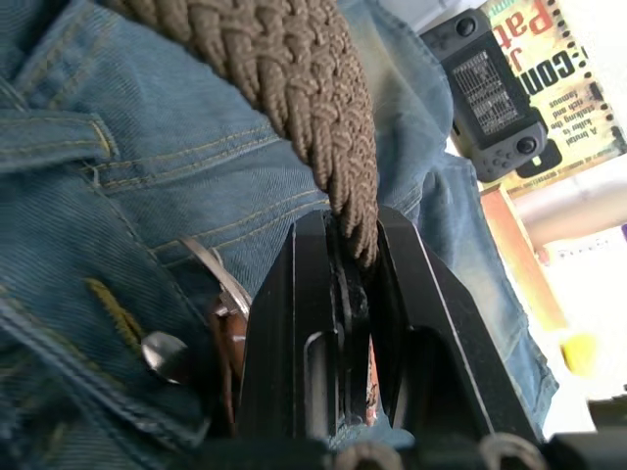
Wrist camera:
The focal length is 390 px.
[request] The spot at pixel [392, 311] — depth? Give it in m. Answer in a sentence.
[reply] Seen from the camera, the spot at pixel [392, 311] lies at a depth of 0.061 m.
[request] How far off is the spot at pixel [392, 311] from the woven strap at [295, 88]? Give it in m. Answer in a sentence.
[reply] The straight-line distance between the woven strap at [295, 88] and the spot at pixel [392, 311] is 0.039 m.
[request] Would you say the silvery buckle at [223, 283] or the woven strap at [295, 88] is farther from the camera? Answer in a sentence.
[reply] Of the two, the silvery buckle at [223, 283] and the woven strap at [295, 88], the farther is the silvery buckle.
